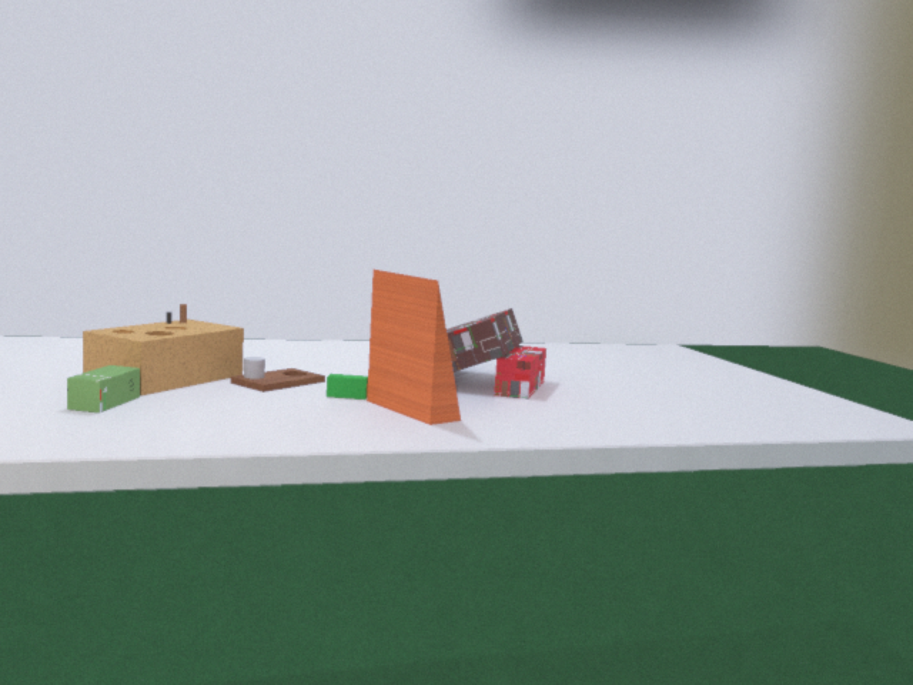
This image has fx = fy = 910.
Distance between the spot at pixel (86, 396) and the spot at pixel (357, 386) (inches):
11 inches
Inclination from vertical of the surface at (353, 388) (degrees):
0 degrees
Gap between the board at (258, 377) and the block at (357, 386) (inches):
2 inches
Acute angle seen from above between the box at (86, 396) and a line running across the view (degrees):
79 degrees
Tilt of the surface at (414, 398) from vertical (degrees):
0 degrees
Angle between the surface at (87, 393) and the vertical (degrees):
0 degrees
